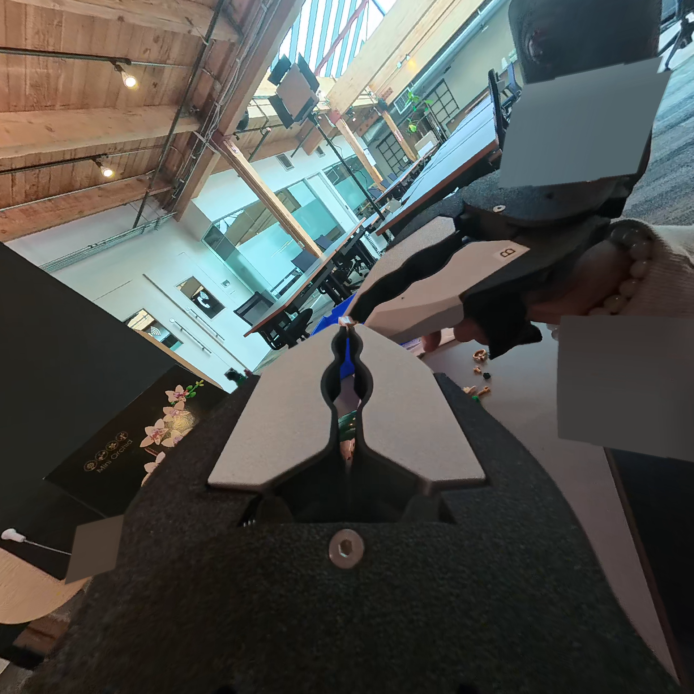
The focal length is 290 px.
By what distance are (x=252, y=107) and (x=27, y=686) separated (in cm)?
659.6

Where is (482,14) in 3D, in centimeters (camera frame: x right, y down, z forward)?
(217.6, -534.2, 468.0)

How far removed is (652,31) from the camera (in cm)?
10.5

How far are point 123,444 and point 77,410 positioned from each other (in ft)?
0.377

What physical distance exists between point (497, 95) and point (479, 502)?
7.135 ft

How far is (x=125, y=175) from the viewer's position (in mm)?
4312

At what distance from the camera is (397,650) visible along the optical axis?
3.9 cm

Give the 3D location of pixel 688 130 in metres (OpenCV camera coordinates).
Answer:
(2.039, -1.296, 1.741)

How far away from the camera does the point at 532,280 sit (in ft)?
0.418

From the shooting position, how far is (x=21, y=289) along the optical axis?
451 millimetres

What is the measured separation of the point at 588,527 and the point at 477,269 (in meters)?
0.196

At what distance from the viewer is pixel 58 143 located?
2.751m

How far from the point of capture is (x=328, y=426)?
0.077m

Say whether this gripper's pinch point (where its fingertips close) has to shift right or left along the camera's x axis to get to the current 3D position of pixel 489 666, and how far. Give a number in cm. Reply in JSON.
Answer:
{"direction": "right", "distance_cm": 1.8}

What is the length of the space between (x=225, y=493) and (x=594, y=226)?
172 mm

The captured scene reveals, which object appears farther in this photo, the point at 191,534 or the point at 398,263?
the point at 398,263

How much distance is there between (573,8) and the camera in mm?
103

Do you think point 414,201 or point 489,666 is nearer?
point 489,666

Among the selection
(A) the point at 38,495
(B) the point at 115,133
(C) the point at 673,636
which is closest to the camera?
(C) the point at 673,636

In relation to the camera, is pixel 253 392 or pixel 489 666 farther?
pixel 253 392

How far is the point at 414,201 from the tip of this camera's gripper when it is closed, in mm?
1764

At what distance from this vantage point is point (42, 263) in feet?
12.168

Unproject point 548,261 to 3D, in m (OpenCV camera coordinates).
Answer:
(0.086, -0.036, 0.124)

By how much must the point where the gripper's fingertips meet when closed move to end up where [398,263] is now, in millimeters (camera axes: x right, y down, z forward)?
(28, -37, 16)

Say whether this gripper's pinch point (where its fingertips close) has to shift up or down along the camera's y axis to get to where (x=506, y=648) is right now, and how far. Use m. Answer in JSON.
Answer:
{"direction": "down", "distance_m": 0.050}

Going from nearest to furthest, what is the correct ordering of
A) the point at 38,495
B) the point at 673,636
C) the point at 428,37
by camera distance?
1. the point at 673,636
2. the point at 38,495
3. the point at 428,37

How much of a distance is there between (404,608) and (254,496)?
0.115 feet
